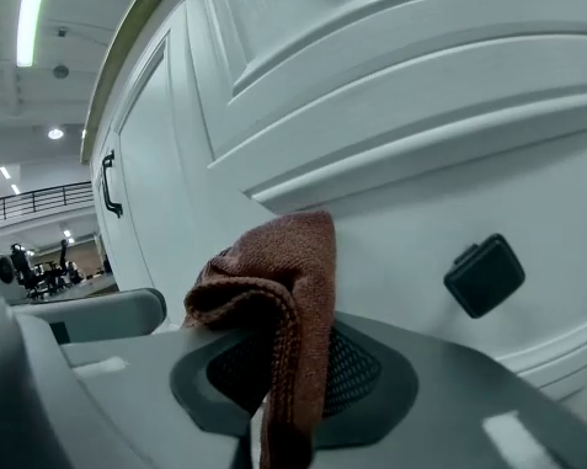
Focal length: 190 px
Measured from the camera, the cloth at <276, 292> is 7.8 cm away.
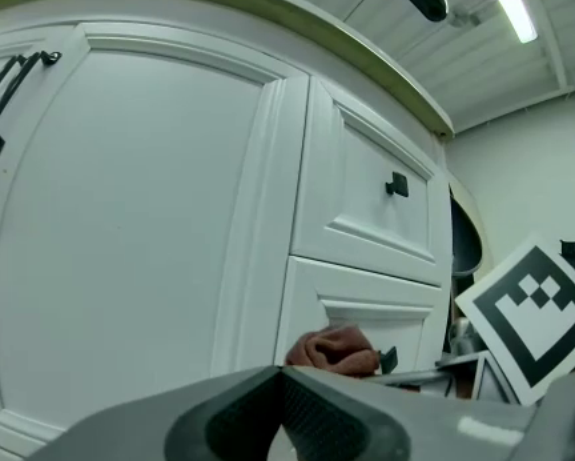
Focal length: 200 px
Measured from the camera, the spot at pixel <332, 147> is 21.7 cm away.
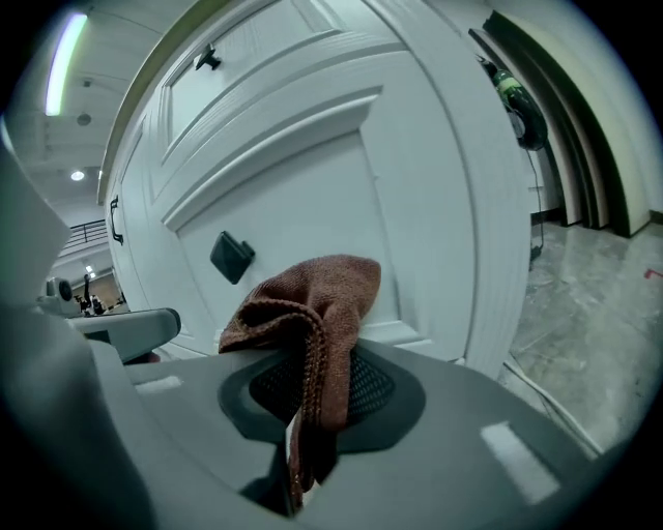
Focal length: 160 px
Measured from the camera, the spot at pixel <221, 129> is 8.5 cm away.
